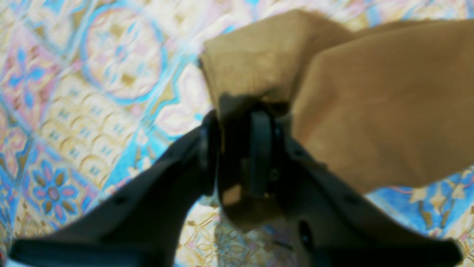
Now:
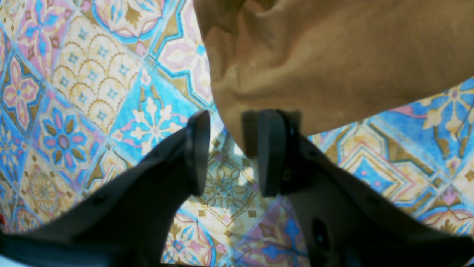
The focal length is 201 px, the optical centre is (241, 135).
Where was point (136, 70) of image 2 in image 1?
[132, 130]
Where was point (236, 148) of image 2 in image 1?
hidden
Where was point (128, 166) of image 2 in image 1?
hidden
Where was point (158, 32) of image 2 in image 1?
[155, 96]
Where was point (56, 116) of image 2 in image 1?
[45, 168]
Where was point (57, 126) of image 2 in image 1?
[47, 178]
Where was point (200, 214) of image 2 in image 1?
out of view
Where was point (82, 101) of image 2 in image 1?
[73, 155]
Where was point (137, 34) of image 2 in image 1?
[133, 96]
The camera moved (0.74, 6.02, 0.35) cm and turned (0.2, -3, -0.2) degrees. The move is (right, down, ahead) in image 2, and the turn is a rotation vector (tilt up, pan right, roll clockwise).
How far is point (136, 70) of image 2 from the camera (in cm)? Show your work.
In image 1: (132, 130)
Lens distortion: small
With the camera's turn undone = (132, 130) rotated by (-0.2, 3, 0.2) degrees = (145, 130)
Shift in y = 130 - 70 = 60 px
Pixels from centre = 130 - 135 = -5 px
Depth = (focal length * move down - pixels from centre * move ahead) / shift = (201 * 6.02 - (-5) * 0.35) / 60 = (1210.02 - (-1.75)) / 60 = 1211.77 / 60 = 20.2 cm
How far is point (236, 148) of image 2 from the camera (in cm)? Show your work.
In image 1: hidden, so can't triangulate
Depth by eye: about 18.7 cm
